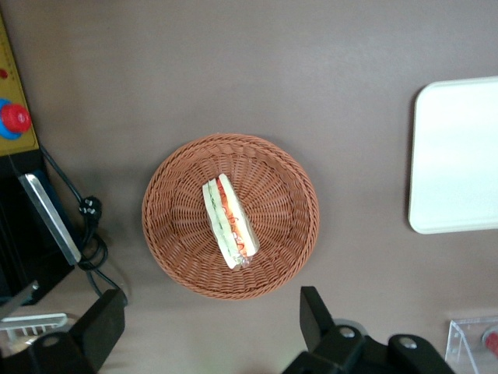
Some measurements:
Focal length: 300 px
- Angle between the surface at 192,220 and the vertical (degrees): 90 degrees
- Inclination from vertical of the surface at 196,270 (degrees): 34 degrees
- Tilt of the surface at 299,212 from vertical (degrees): 29 degrees
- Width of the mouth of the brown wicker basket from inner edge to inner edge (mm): 273mm
